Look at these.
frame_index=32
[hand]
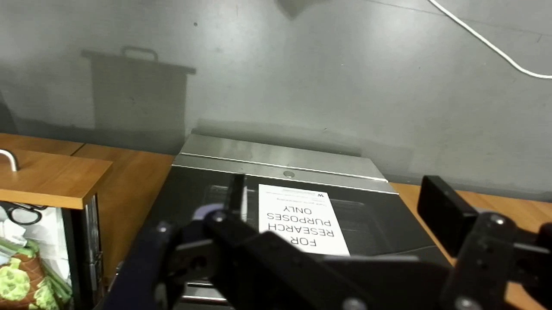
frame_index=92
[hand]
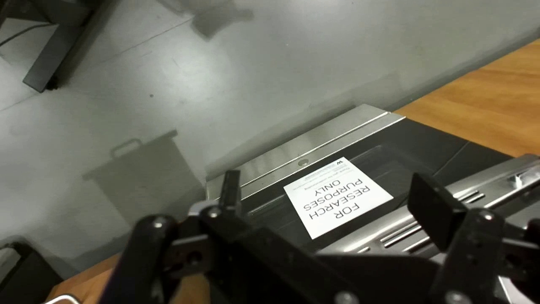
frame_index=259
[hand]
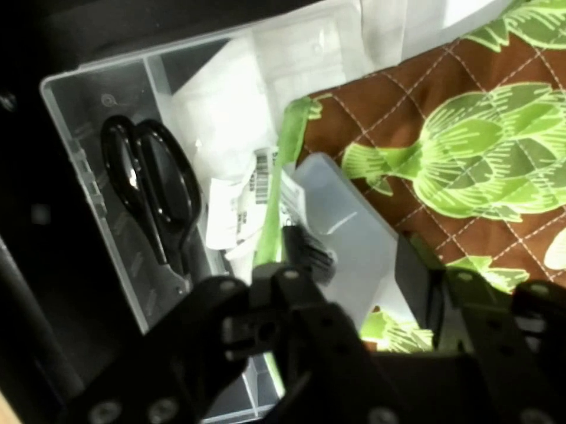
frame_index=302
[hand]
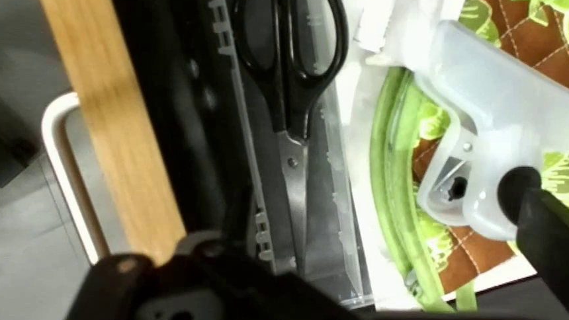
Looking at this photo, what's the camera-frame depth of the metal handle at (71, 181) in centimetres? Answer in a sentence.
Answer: That's 21.1 centimeters.
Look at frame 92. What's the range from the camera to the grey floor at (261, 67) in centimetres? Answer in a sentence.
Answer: It's about 124.7 centimeters away.
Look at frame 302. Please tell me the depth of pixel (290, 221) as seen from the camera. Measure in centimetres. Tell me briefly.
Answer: Somewhere near 25.5 centimeters.
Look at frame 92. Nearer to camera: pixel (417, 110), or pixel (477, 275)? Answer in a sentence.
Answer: Pixel (477, 275) is closer to the camera.
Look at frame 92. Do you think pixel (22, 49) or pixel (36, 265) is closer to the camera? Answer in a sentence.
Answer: Pixel (22, 49) is closer to the camera.
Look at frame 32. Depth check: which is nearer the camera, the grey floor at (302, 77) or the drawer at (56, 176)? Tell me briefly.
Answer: The drawer, I think.
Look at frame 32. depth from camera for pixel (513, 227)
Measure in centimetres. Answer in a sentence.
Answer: The camera is 11.3 centimeters from pixel (513, 227).
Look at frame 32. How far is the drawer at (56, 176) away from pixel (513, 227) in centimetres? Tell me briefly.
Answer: 57.0 centimeters or so.
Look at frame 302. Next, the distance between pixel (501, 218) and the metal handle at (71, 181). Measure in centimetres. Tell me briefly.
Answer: About 17.5 centimeters, straight-line.
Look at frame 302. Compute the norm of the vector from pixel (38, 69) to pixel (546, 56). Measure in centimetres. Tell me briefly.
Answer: Just about 95.9 centimeters.
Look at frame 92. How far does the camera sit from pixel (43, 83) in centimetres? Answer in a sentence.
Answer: Its depth is about 102.4 centimeters.
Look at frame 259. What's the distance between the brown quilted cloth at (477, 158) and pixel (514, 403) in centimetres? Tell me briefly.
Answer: About 11.8 centimeters, straight-line.
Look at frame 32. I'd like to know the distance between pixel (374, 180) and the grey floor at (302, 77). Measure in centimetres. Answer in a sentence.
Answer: The distance is about 48.2 centimeters.
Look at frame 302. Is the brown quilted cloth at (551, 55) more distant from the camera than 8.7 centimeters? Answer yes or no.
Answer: Yes
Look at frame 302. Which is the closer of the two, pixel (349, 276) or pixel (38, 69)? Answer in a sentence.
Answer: The closer one is pixel (349, 276).
